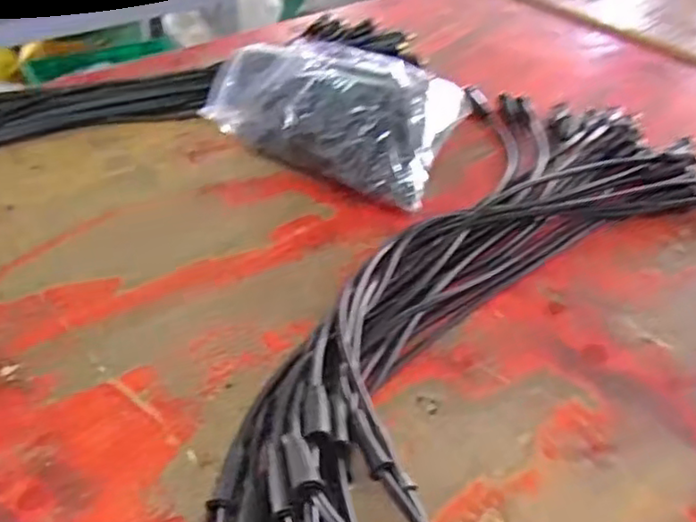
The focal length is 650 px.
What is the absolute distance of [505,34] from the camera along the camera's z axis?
5.223ft

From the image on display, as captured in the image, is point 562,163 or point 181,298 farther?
point 562,163

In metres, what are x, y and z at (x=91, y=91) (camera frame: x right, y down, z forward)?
(-0.414, -0.273, 1.053)

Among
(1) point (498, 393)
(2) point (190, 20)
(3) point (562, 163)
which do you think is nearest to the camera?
(1) point (498, 393)

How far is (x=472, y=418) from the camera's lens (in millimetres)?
648

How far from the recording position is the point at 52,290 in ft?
2.398

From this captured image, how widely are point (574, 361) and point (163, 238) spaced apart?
51.4 cm

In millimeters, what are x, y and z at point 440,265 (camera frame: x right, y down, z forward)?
(112, 5, 793)

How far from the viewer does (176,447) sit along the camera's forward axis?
1.966ft

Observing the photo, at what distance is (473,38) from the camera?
1.593m

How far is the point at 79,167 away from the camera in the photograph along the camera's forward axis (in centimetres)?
93.3

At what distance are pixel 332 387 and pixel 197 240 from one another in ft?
1.008

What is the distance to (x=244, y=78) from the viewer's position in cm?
94.8

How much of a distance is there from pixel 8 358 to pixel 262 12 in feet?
7.271

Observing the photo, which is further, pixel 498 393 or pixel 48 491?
pixel 498 393

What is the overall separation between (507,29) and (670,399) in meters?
1.163

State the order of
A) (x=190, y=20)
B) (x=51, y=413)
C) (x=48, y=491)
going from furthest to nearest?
1. (x=190, y=20)
2. (x=51, y=413)
3. (x=48, y=491)

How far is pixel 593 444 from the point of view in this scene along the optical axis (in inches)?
24.96

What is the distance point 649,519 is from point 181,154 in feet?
2.517

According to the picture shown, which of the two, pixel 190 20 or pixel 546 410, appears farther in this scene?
pixel 190 20

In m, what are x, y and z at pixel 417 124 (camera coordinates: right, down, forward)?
(0.098, -0.192, 0.918)

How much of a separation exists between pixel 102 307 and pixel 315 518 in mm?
374

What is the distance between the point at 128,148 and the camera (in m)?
0.979
